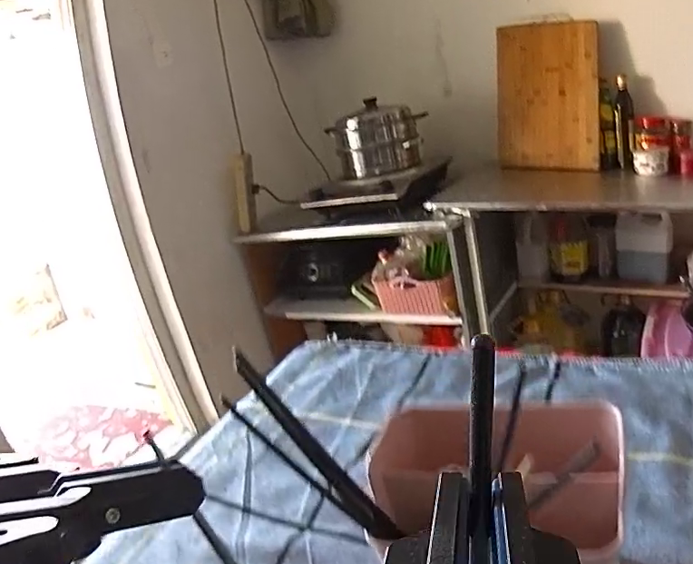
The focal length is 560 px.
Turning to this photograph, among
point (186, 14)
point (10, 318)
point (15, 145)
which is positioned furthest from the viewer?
point (10, 318)

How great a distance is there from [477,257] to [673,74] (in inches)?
31.06

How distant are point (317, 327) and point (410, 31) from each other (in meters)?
1.043

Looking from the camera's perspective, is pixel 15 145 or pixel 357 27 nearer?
pixel 357 27

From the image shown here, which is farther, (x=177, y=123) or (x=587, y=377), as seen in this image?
(x=177, y=123)

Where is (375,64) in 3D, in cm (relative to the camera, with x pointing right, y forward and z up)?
(6.8, 180.5, 73.7)

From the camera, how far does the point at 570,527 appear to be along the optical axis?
28.9 cm

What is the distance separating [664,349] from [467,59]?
105.3 cm

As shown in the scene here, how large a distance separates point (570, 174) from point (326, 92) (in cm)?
92.5

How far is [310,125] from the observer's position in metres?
1.950

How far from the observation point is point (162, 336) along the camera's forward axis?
1635 mm

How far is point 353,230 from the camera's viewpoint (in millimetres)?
1462

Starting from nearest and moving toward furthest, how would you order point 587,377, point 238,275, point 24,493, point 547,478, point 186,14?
point 24,493, point 547,478, point 587,377, point 186,14, point 238,275

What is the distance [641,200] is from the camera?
1124 mm

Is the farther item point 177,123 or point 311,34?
point 311,34

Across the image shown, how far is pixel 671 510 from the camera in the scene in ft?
1.183

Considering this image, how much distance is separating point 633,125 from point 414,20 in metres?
0.772

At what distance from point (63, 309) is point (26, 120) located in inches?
62.86

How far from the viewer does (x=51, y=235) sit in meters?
3.611

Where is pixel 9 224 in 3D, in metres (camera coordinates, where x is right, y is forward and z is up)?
(-2.380, 3.374, 0.459)

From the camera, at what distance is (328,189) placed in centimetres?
159.8

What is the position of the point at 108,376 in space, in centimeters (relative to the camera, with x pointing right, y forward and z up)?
(-127.9, 274.1, -44.9)

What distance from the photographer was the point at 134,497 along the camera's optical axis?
171mm
